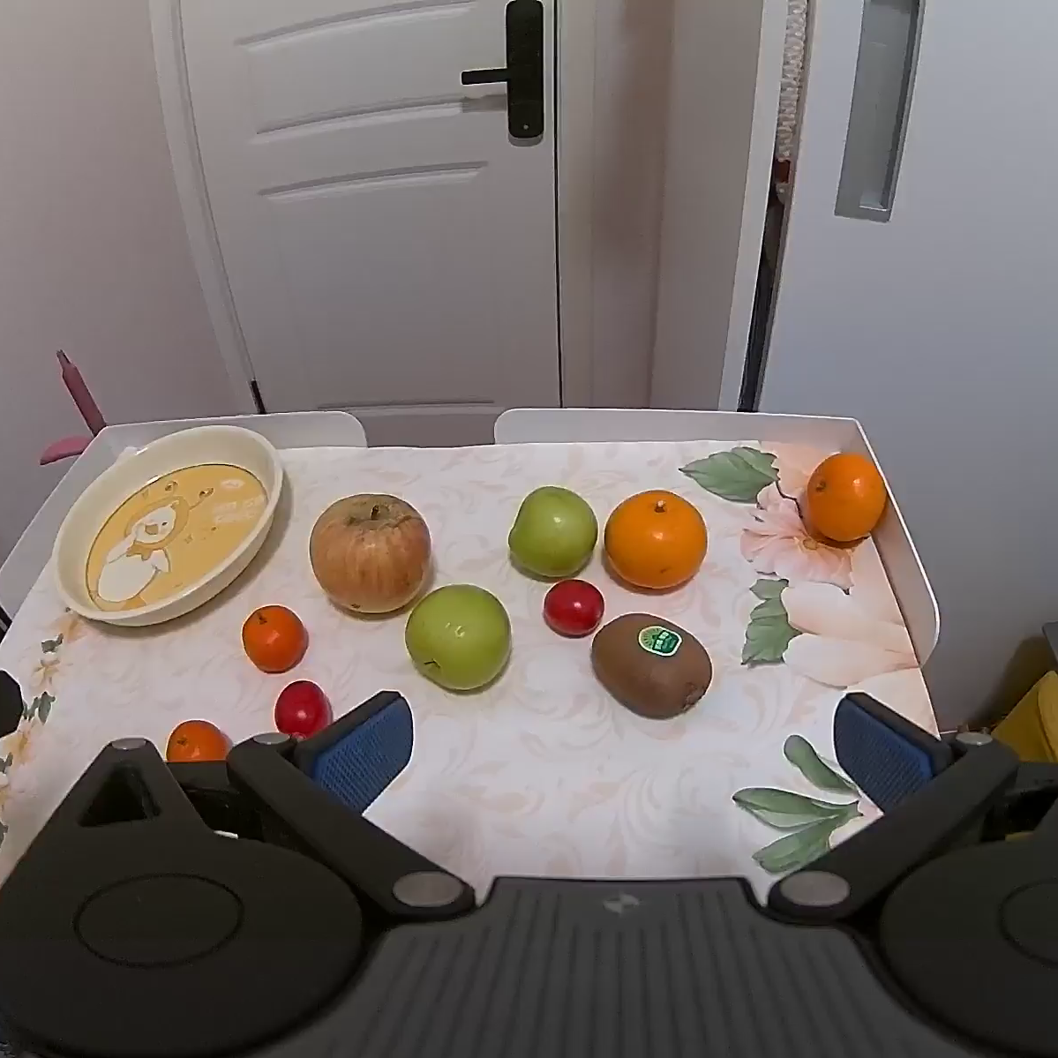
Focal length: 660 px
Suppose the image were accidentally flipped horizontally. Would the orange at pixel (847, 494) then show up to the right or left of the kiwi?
Left

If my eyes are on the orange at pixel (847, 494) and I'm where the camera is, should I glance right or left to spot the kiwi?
Left

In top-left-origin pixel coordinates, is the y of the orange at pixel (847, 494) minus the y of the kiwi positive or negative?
Negative

